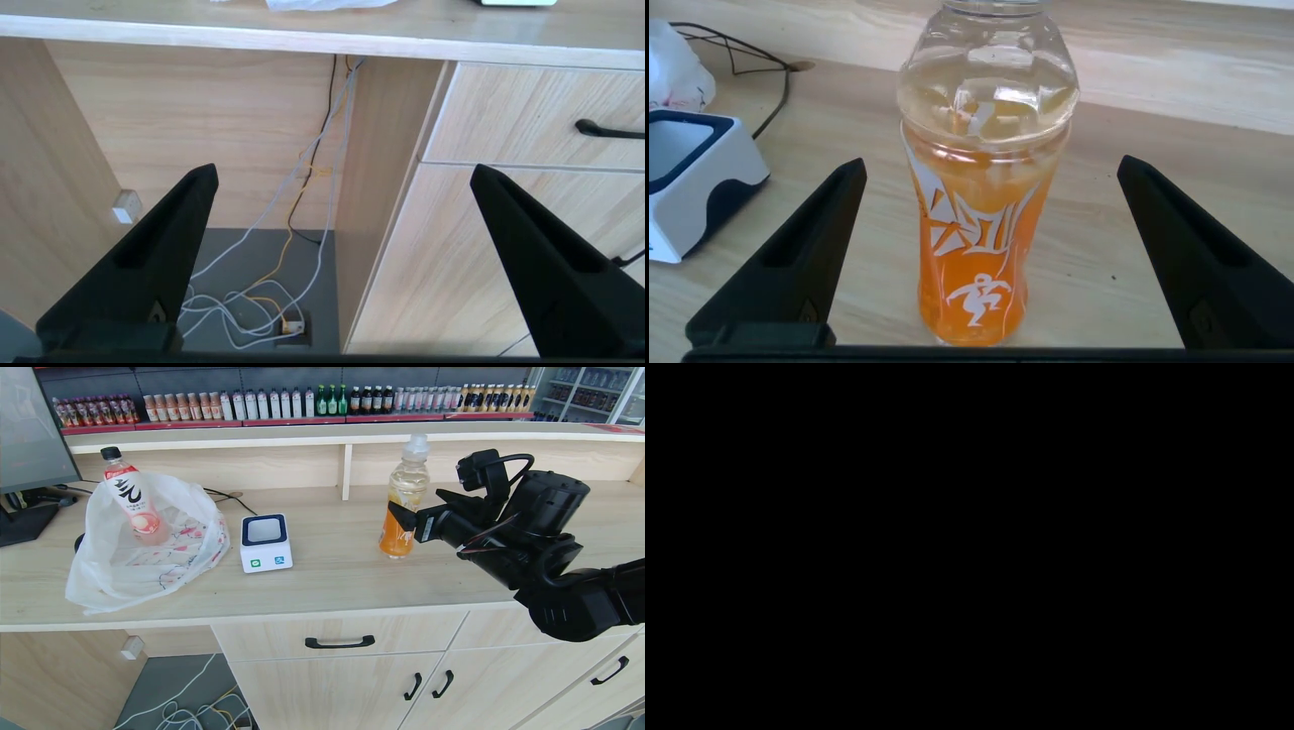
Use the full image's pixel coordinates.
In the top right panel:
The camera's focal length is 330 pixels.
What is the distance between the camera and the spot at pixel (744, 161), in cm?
About 29.7cm.
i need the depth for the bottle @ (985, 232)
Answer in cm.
Depth: 13.1cm.
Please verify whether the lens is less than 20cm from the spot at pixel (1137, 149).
no
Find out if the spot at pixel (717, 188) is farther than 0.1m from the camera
yes
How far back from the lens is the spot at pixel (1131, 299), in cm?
Depth: 23.5cm.
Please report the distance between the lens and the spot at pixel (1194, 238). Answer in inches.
3.3in, roughly.
